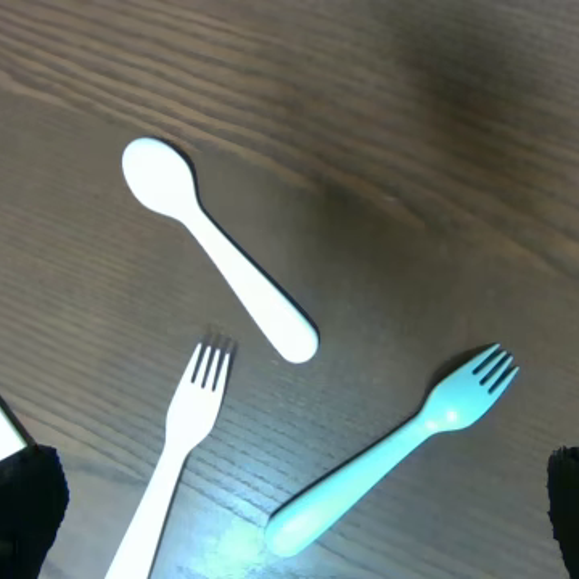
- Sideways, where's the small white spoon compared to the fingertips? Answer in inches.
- The arm's lateral step to align the jaws with the small white spoon is 1.6 in to the left.
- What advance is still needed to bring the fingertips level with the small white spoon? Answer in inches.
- Moving straight along its axis, the tool tip reaches the level of the small white spoon after 7.7 in.
